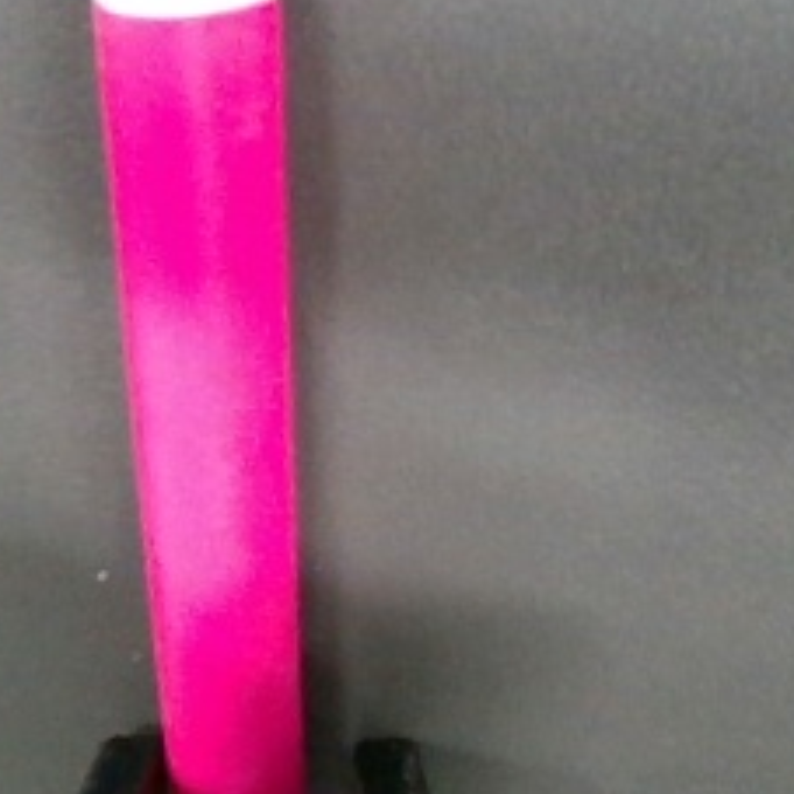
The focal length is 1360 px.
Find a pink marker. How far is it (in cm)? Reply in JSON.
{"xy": [187, 19], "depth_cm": 10.6}
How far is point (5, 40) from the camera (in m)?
0.125
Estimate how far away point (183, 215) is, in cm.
11.4
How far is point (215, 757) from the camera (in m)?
0.142
